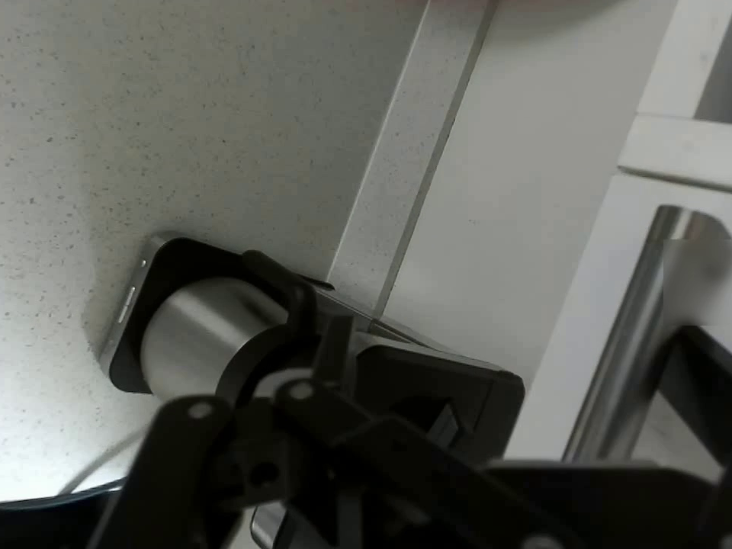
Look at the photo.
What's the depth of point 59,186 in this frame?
52.9cm
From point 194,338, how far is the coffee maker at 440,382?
24.9cm
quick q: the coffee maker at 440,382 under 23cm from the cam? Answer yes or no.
no
